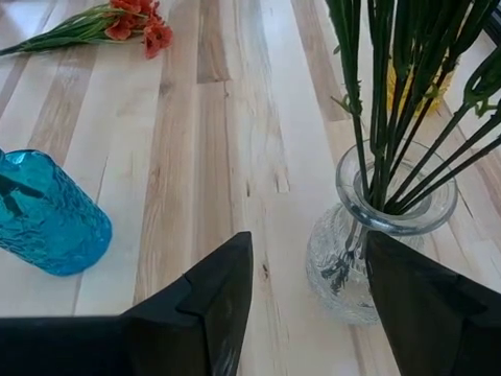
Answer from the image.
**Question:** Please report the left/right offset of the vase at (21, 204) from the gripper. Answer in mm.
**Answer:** Left by 169 mm.

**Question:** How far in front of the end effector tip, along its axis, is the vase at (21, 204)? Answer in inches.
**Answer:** Approx. 3.7 in.

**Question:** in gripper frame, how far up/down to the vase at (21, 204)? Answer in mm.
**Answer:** Down by 24 mm.

